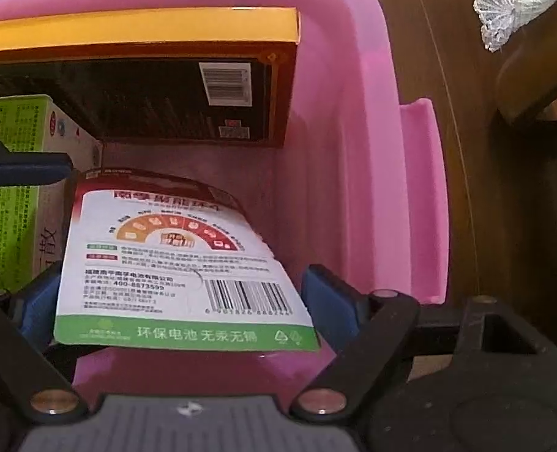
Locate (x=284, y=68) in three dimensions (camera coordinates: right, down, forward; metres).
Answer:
(0.004, -0.060, 0.167)

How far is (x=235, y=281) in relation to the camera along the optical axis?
0.444 feet

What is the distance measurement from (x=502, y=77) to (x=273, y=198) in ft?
1.020

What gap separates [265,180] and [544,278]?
386 mm

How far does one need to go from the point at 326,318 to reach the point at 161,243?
0.056 meters

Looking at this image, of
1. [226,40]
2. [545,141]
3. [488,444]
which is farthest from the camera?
[545,141]

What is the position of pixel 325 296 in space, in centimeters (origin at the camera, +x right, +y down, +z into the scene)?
(1.3, 1.9, 12.4)

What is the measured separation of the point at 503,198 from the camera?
1.532 ft

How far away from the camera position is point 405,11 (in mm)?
489

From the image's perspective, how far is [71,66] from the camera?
160 mm

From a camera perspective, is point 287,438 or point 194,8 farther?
point 194,8

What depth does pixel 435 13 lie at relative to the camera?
1.606ft

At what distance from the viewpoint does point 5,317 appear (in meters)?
0.077

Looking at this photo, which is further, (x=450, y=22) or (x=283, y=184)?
(x=450, y=22)

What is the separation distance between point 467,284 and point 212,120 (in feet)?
1.167

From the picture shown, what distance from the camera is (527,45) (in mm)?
349

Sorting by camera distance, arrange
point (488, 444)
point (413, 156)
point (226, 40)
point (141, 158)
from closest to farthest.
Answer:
point (488, 444), point (226, 40), point (413, 156), point (141, 158)

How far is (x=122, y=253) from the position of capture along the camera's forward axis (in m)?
0.130

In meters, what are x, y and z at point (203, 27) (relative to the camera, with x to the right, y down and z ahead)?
(-0.025, -0.070, 0.148)

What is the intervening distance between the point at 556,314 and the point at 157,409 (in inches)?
20.97

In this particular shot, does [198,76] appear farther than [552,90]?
No

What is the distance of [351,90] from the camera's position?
0.155m

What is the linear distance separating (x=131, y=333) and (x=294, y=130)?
0.161 m
